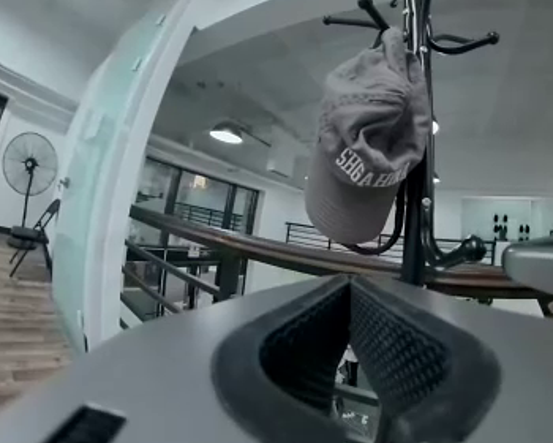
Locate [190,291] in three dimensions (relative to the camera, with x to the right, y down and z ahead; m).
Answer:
(-2.024, 1.663, 5.833)

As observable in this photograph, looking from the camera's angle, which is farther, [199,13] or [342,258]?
[199,13]

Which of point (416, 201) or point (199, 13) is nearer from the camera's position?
point (416, 201)

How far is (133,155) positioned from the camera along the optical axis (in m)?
1.200

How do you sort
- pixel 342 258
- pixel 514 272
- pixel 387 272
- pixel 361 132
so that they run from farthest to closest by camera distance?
pixel 342 258, pixel 387 272, pixel 361 132, pixel 514 272

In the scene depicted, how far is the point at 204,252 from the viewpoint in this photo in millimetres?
5930

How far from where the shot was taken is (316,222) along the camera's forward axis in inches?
11.62

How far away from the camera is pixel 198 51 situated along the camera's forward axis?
1.495 meters

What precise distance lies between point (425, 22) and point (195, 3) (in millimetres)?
1614

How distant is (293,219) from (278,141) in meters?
3.113

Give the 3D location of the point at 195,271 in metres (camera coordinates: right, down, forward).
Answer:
(-1.937, 1.204, 5.958)

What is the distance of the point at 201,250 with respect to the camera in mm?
5842

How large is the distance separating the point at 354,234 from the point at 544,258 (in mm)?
202

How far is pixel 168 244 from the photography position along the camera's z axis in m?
5.450

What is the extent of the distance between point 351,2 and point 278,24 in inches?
17.92

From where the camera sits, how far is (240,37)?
126.2cm

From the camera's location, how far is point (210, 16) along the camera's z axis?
1232 millimetres

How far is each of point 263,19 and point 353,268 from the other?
136.9 cm

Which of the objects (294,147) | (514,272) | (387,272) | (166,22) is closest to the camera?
(514,272)

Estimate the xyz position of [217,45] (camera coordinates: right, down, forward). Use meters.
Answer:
(-0.476, -1.160, 1.387)

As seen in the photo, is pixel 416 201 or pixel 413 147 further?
pixel 416 201

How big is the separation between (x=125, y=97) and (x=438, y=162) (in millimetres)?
5793

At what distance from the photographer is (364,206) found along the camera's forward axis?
0.257m
